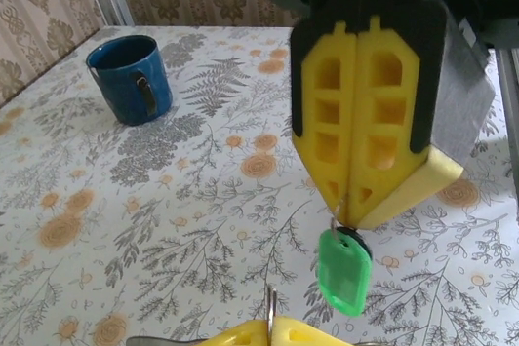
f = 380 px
- Edge to edge, how wide is the green key near (343, 266)?
- Probably around 20 mm.
- What's the span of the green key near (343, 266) along its longest direction?
- 31 mm.
- Would you say the green key near (343, 266) or the blue cup near (127, 67) is farther from the camera?
- That would be the blue cup.
